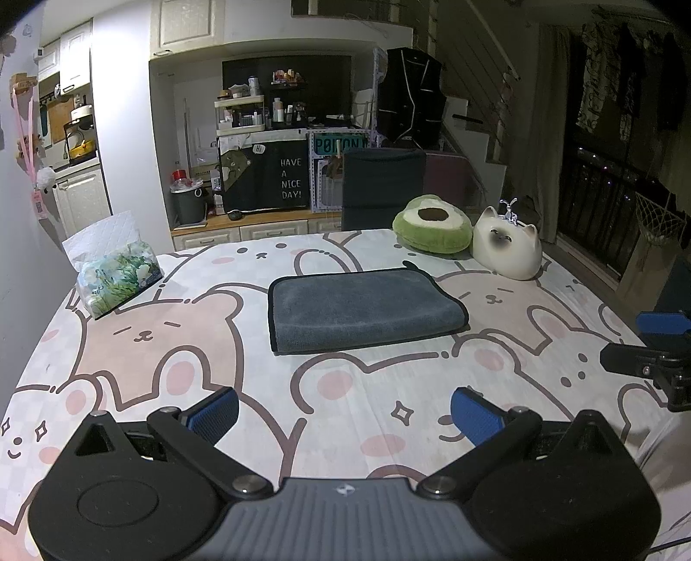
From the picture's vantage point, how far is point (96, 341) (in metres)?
0.44

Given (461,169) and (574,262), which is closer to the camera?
(461,169)

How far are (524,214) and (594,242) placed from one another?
76.7 centimetres

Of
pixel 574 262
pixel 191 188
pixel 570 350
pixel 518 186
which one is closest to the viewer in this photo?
pixel 570 350

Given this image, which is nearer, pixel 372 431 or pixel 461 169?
pixel 372 431

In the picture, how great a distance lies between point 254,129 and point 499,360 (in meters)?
2.07

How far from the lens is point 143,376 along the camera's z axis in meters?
0.39

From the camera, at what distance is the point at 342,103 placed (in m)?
2.09

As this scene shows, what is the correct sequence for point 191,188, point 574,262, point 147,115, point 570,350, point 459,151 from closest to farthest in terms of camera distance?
1. point 570,350
2. point 147,115
3. point 191,188
4. point 459,151
5. point 574,262

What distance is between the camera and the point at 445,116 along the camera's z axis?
188.6 centimetres

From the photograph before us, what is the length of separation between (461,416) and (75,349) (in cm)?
59.4

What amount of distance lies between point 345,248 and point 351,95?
206.6 cm

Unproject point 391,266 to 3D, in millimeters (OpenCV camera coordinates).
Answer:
(93, -98, 637)

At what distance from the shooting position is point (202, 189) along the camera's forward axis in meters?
2.05

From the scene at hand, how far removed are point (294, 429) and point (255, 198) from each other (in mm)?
2088

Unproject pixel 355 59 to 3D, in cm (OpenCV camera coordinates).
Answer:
(8.3, -191.7, 185.5)

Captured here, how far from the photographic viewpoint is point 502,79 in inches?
69.47

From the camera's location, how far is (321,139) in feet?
6.23

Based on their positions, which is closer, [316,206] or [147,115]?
[147,115]

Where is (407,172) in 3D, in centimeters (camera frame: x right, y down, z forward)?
(27.8, -63.3, 130.9)

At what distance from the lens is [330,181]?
2.08 meters

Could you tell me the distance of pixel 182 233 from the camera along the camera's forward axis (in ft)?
6.66

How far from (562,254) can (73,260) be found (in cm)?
328.0
